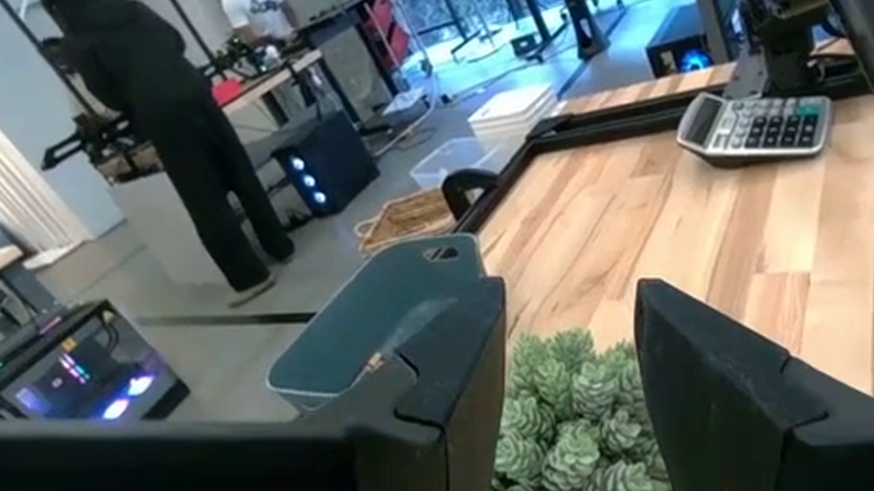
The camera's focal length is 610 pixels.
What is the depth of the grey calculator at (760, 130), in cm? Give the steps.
True size ≈ 15.1 cm
Opposite edges: (678, 129), (828, 132)
Apparent size = √((828 − 678)² + (132 − 129)²) = 150 px
Depth = focal length × true size ÷ apparent size = 610 × 15.1 ÷ 150 = 61.4 cm
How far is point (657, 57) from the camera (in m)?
2.330
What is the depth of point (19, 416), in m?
2.243
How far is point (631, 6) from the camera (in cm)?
472.3
